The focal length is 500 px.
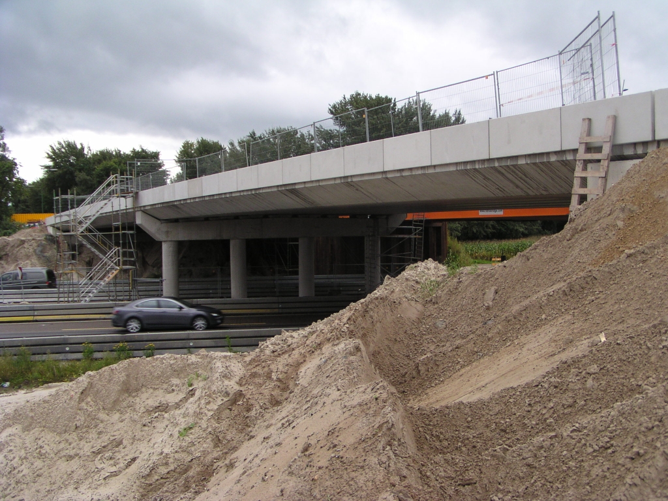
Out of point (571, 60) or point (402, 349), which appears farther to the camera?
point (571, 60)

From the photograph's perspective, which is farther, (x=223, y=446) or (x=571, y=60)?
(x=571, y=60)

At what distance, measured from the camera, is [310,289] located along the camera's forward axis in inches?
1128

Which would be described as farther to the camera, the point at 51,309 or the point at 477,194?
the point at 51,309

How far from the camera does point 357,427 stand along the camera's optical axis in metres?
4.47

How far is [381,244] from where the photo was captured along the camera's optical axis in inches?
1644

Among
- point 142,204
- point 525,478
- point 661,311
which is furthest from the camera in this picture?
point 142,204

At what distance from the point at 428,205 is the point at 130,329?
1247 centimetres

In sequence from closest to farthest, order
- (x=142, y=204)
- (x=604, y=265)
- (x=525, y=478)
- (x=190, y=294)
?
(x=525, y=478) < (x=604, y=265) < (x=142, y=204) < (x=190, y=294)

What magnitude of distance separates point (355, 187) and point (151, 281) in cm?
2218

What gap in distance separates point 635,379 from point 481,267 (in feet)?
17.9

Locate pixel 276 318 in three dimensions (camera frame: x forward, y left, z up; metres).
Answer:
(22.52, 2.55, -3.05)

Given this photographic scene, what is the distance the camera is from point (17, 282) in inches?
1200

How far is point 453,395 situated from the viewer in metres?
5.55

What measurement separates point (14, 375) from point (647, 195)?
1483 cm

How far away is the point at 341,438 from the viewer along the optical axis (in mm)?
4457

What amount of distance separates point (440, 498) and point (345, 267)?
123ft

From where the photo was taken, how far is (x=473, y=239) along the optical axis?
5175 centimetres

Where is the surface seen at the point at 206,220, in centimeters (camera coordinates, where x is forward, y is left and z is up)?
(2872, 728, 173)

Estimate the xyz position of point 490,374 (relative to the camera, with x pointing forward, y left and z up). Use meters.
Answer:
(5.50, -1.71, -1.36)

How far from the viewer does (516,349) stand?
5824mm

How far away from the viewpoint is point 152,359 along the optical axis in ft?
30.6

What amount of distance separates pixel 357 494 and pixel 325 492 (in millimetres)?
292
